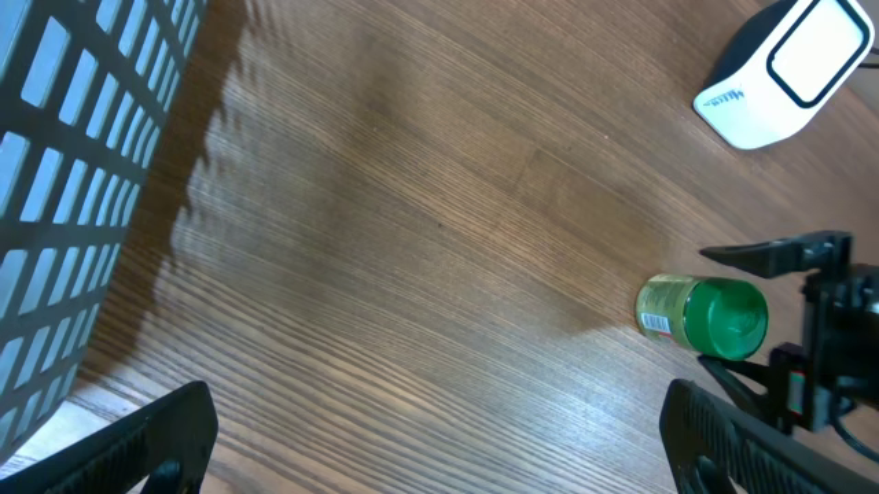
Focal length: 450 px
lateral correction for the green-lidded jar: 0.207 meters to the right
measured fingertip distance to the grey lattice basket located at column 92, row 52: 0.173 meters
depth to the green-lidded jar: 0.348 meters
